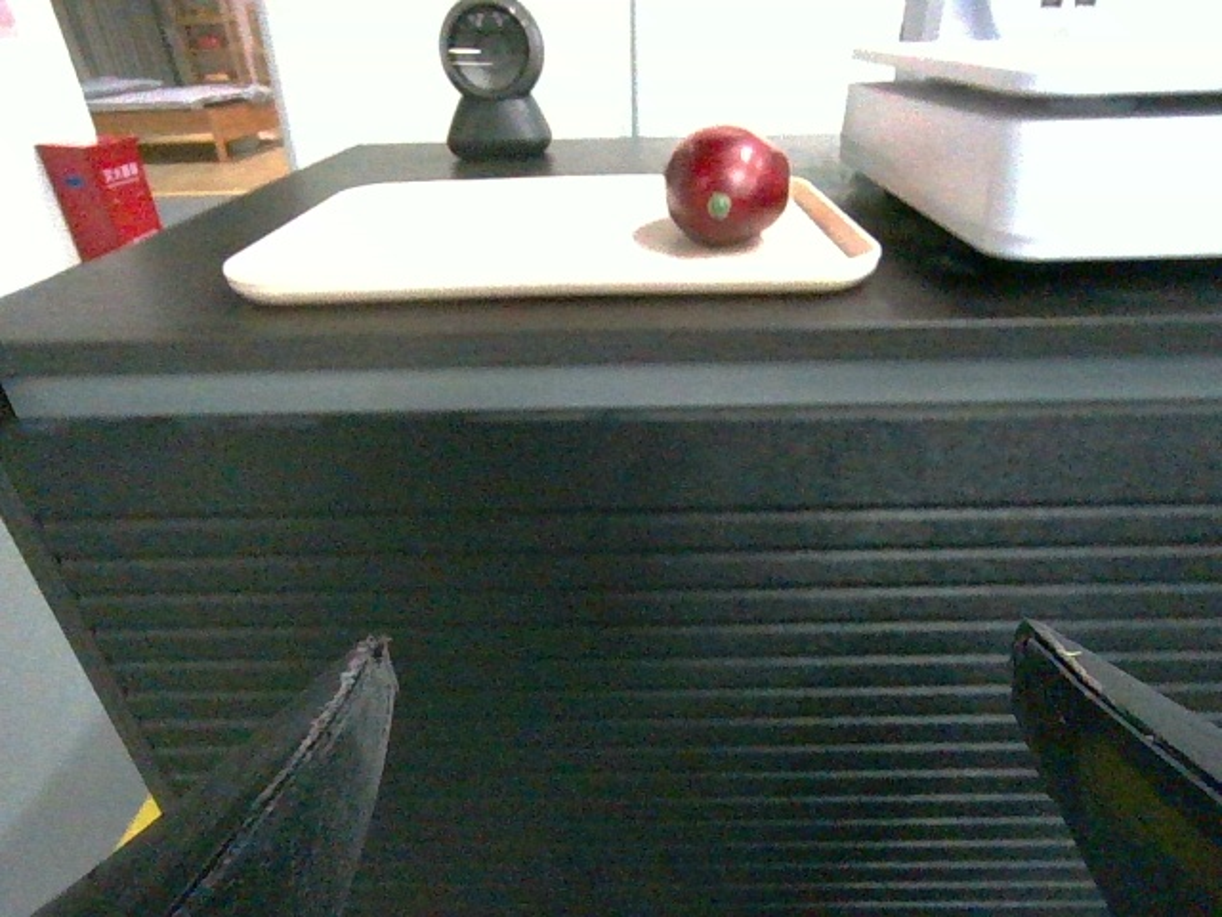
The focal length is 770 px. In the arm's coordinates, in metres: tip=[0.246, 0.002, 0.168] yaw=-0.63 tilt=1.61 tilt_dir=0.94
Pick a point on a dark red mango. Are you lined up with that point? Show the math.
Dark red mango: pixel (726, 186)
Spot straight below the gripper: (684, 881)
Gap right in the image ≈ 0.039 m
Gap up in the image ≈ 0.310 m
Image right, in the arm's axes = (cos(yaw), sin(yaw)) = (cos(-0.63), sin(-0.63)) = (0.808, -0.589)
Image up, in the arm's axes = (-sin(yaw), cos(yaw)) = (0.589, 0.808)
Move = gap right · image right + gap up · image up = 0.039 · (0.808, -0.589) + 0.310 · (0.589, 0.808) = (0.214, 0.228) m
New position = tip + move = (0.246, 0.002) + (0.214, 0.228) = (0.460, 0.230) m
Length of the move = √(0.214² + 0.228²) = 0.313 m
Lined up (within 0.02 m)? 0.313 ≥ 0.02, so no
